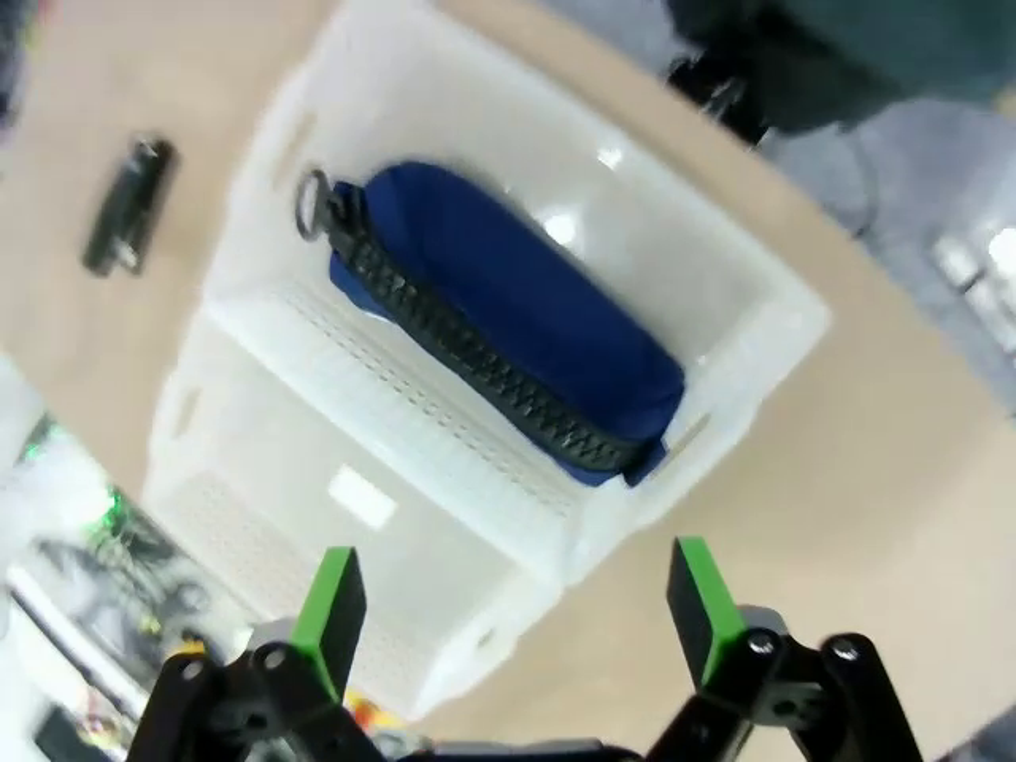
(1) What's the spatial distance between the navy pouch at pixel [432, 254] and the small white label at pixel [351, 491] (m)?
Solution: ~0.234 m.
